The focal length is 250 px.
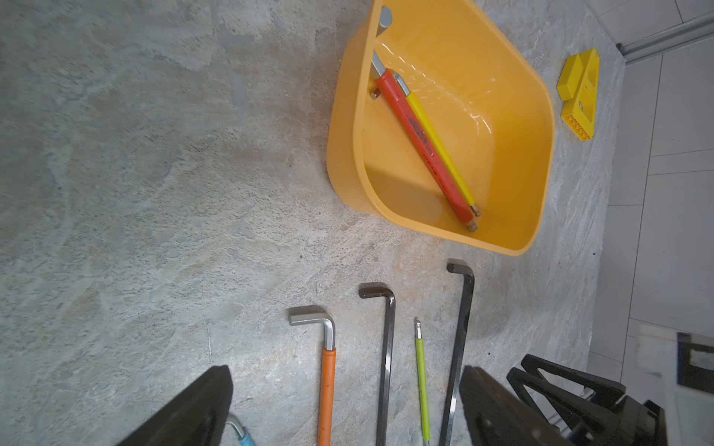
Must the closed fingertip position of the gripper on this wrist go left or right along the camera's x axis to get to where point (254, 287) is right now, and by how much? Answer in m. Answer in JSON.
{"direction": "left", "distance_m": 0.067}

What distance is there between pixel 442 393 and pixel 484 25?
35.3 cm

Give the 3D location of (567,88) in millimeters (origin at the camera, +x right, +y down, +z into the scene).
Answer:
(350, -217, 393)

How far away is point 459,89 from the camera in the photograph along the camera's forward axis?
25.8 centimetres

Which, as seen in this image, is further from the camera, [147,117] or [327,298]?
[327,298]

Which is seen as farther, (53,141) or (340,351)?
(340,351)

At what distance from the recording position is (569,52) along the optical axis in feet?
1.362

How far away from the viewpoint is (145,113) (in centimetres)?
14.5

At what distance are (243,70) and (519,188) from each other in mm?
295

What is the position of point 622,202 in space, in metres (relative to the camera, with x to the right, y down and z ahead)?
(0.629, -0.069, 0.565)

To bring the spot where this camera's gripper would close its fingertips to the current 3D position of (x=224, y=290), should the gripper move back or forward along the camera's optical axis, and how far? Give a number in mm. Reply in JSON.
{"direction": "forward", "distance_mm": 78}

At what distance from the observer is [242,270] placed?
0.178 m

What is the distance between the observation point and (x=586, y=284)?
1.773ft

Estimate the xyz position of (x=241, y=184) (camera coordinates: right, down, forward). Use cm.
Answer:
(-7.3, -3.2, 17.4)

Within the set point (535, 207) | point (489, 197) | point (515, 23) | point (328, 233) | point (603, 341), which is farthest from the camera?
point (603, 341)

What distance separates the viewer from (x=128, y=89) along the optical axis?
140 mm

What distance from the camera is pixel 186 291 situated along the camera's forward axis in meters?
0.162

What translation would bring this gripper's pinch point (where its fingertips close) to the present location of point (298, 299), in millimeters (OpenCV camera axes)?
(-39, -1, 107)

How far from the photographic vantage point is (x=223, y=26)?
0.530 ft

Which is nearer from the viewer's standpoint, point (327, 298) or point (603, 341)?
point (327, 298)

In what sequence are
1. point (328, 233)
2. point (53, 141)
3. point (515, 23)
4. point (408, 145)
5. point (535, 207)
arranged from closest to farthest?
point (53, 141) < point (328, 233) < point (408, 145) < point (535, 207) < point (515, 23)

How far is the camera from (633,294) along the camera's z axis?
0.550 meters

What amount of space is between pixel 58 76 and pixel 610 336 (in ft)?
3.044

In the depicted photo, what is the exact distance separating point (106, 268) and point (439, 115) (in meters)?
0.295

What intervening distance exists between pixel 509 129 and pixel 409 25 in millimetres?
170

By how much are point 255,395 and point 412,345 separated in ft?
0.542

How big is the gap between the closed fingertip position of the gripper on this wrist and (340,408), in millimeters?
169
